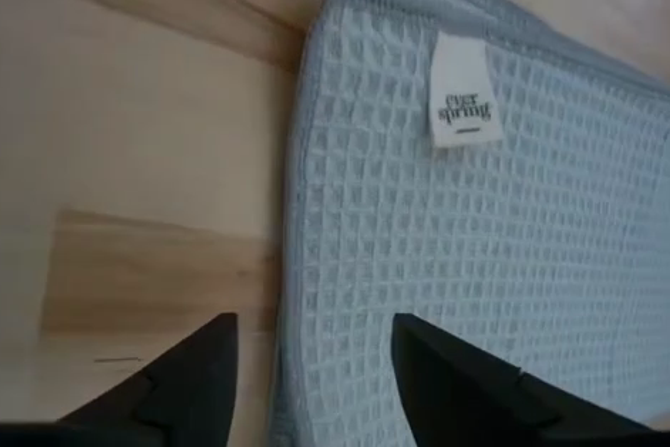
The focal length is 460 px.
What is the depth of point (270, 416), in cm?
14.4
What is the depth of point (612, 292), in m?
0.227
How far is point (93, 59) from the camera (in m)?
0.100
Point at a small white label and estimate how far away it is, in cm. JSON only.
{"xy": [463, 91], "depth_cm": 14.8}
